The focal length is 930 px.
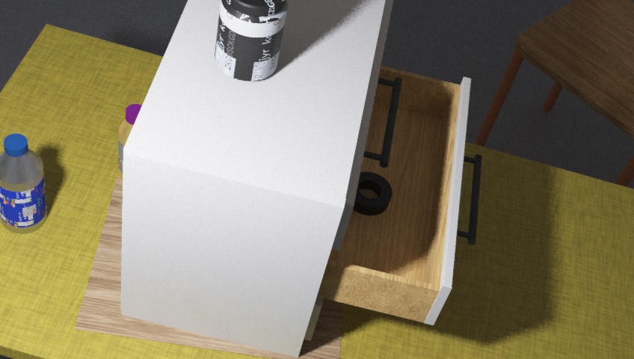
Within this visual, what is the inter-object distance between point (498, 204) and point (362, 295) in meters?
0.426

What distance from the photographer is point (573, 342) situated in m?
1.355

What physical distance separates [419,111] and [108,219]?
49.5 centimetres

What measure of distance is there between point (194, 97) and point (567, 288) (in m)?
0.674

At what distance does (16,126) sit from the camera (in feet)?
4.727

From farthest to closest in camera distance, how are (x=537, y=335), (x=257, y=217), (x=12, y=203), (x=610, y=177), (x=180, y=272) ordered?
(x=610, y=177), (x=537, y=335), (x=12, y=203), (x=180, y=272), (x=257, y=217)

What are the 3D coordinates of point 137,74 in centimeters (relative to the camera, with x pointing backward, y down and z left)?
(-155.7, -17.6, 30.0)

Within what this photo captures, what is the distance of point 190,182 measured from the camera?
40.44 inches

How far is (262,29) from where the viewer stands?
1049 mm

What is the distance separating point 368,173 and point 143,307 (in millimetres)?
358

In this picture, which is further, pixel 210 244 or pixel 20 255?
pixel 20 255

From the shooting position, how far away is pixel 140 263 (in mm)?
1160

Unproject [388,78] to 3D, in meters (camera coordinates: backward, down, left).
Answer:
(-1.388, -0.151, -0.107)

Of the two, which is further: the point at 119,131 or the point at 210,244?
the point at 119,131

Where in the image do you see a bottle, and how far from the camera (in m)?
[22,187], 1.239 m

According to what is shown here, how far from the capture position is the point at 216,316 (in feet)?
4.003

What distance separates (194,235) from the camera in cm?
109.8

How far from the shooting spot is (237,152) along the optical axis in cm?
103.9
